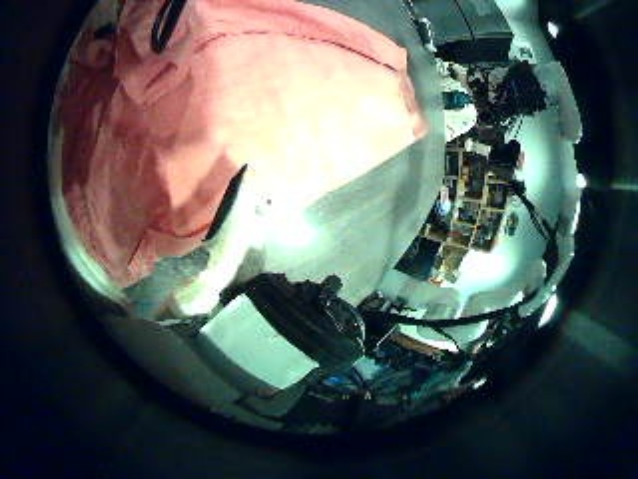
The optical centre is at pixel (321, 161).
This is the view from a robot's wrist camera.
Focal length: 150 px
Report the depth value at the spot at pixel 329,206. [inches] 6.8 inches.
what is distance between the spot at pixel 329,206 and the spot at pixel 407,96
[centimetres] 28.9 centimetres.
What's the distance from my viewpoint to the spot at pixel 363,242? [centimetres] 22.4 centimetres.
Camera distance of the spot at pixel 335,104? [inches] 6.1 inches.
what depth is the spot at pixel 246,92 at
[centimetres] 9.9 centimetres.
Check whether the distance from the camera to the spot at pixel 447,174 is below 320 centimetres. Yep.
